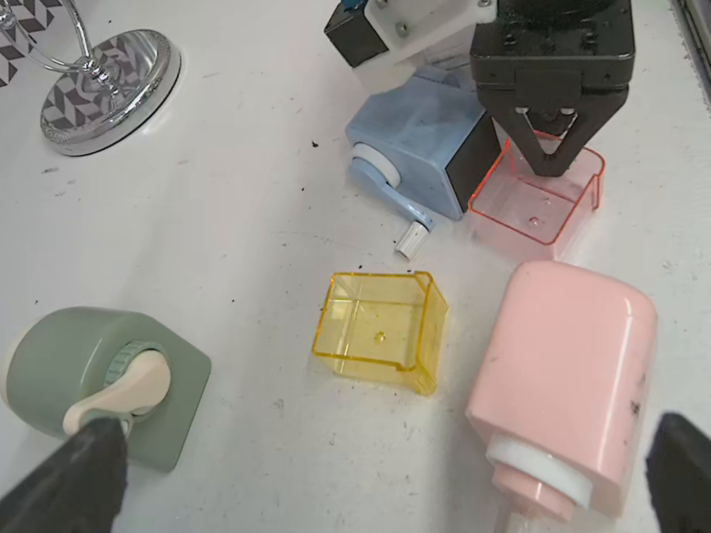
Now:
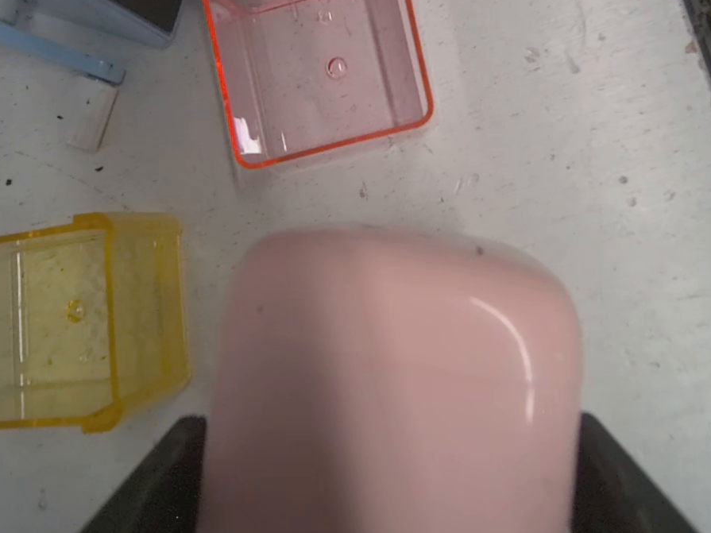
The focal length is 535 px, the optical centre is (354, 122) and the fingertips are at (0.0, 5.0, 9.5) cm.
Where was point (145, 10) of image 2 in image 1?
[460, 197]
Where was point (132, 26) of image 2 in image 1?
[451, 202]
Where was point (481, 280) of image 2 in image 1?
[610, 283]
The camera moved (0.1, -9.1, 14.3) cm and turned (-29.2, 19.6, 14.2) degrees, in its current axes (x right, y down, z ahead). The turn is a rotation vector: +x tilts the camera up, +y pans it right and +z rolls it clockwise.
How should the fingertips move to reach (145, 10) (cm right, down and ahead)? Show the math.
Match in image 1: (460, 197)
Lens distortion: small
Without the rotation = (460, 197) rotated by (29.2, -19.6, -14.2) degrees = (253, -92)
Shift in x = 253 - 145 = 108 px
Pixels from centre = 253 - 354 = -101 px
Depth = (focal length × move right - pixels from centre × move ahead) / shift = (535 × 0.1 - (-101) × 14.3) / 108 = (53.5 - (-1444.3)) / 108 = 1497.8 / 108 = 13.9 cm
Right of the camera ≈ -5.4 cm
Down from the camera ≈ -2.7 cm
From the fingertips = (right, down, depth) - fingertips = (-5.4, -2.7, 13.9) - (0.0, 5.0, 9.5) = (-5.4, -7.7, 4.4) cm
Between the fingers? no
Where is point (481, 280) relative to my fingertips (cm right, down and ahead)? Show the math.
Match in image 1: (610, 283)
Lens distortion: small
Without the rotation = (610, 283) rotated by (29.2, -19.6, -14.2) degrees = (404, -38)
Shift in y = -38 - 280 = -318 px
Pixels from centre = -38 - 122 = -160 px
Depth = (focal length × move down - pixels from centre × move ahead) / shift = (535 × (-9.1) - (-160) × 14.3) / (-318) = (-4868.5 - (-2288)) / (-318) = -2580.5 / (-318) = 8.1 cm
Right of the camera ≈ 1.9 cm
Down from the camera ≈ 2.2 cm
From the fingertips = (right, down, depth) - fingertips = (1.9, 2.2, 8.1) - (0.0, 5.0, 9.5) = (1.9, -2.8, -1.4) cm
Between the fingers? no
